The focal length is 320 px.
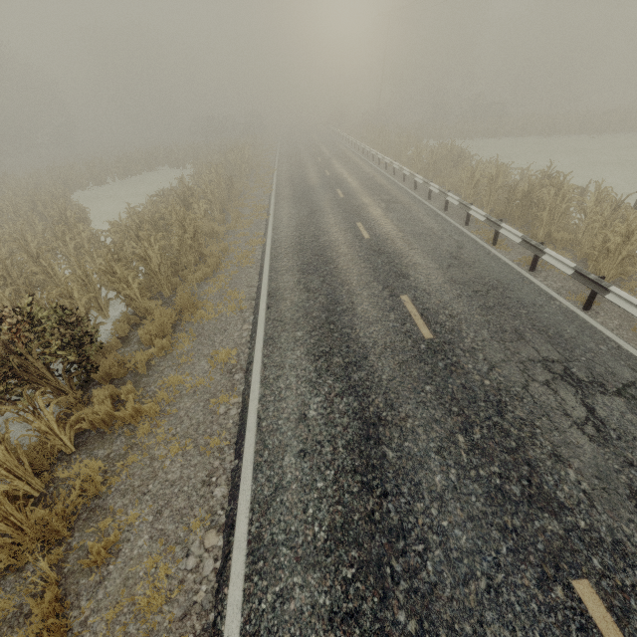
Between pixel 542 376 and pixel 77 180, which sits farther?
pixel 77 180

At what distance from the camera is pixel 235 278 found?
10297mm

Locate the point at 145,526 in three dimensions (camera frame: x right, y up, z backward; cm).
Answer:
(-235, -283, -434)

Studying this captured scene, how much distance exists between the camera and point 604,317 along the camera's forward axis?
7.22m

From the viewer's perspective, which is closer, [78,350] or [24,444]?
[24,444]

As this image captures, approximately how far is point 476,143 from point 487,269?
29887 millimetres

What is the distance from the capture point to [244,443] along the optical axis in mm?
5113

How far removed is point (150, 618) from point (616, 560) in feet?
16.8

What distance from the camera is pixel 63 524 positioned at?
402cm

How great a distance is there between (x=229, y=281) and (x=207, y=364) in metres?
3.91

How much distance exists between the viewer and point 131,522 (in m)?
4.40

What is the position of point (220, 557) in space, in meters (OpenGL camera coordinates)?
(-1.21, -2.95, -3.93)

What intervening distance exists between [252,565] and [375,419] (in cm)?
255

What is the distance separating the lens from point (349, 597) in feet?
11.1

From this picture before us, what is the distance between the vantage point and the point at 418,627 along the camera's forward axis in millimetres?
3135

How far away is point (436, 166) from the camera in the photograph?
60.5 feet

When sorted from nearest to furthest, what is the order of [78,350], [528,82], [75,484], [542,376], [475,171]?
[75,484] → [542,376] → [78,350] → [475,171] → [528,82]

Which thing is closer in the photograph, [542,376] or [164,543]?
[164,543]

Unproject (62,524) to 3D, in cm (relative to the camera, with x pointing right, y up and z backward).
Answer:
(-324, -260, -403)

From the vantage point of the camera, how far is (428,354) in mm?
6254

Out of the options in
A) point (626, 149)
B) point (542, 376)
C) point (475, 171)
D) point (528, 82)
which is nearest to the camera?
point (542, 376)
